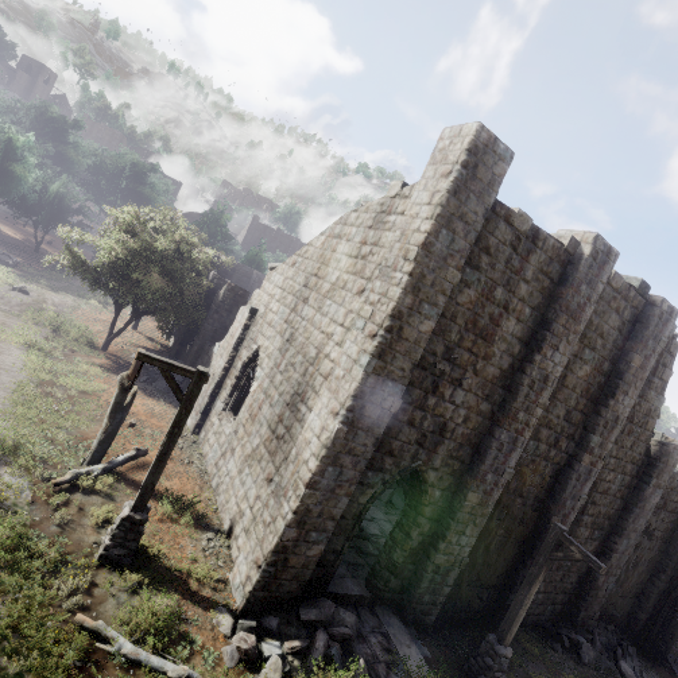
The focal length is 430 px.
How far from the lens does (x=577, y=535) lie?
16.0 metres

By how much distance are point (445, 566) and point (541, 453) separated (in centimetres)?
461

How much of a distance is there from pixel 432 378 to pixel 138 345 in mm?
22075

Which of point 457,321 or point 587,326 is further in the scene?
point 587,326

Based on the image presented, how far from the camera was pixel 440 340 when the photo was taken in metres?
10.8

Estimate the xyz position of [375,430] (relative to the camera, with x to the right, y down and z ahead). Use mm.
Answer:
(894, 2149, 10286)

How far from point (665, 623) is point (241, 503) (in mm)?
20621

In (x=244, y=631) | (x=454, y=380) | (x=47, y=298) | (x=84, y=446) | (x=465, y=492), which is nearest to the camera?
(x=244, y=631)

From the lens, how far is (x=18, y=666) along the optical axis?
287 inches

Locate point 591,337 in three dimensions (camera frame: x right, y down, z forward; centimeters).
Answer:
(789, -6, 1310)

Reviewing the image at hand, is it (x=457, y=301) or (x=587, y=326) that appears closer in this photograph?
(x=457, y=301)

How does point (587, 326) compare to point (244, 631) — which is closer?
point (244, 631)

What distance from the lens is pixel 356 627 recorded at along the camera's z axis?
11156 mm

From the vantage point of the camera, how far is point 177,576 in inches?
416

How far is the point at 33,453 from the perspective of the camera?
41.2ft

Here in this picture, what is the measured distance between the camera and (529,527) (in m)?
14.5

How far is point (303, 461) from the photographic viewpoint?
409 inches

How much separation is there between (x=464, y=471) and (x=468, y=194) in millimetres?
7709

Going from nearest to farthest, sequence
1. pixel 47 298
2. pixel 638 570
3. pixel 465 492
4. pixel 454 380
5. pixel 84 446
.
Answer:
pixel 454 380 < pixel 465 492 < pixel 84 446 < pixel 638 570 < pixel 47 298

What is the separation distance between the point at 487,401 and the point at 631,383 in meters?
5.90

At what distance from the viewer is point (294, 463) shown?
10714mm

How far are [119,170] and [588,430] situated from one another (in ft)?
210

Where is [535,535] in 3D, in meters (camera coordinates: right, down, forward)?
(6.66, 6.58, 14.49)
